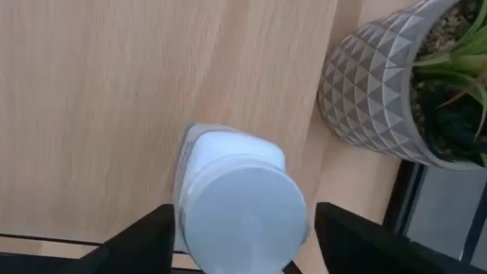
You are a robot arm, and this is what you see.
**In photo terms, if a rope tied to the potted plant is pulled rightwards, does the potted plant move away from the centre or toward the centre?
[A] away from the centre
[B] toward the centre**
[A] away from the centre

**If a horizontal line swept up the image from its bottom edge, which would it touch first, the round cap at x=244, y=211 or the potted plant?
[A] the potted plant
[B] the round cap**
[B] the round cap

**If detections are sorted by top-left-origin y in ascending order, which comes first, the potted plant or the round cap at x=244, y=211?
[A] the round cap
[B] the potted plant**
[B] the potted plant

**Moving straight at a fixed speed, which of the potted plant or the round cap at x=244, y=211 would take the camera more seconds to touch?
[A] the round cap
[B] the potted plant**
[B] the potted plant

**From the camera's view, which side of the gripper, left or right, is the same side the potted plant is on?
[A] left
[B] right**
[B] right

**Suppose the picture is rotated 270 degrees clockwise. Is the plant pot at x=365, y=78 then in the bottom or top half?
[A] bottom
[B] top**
[B] top

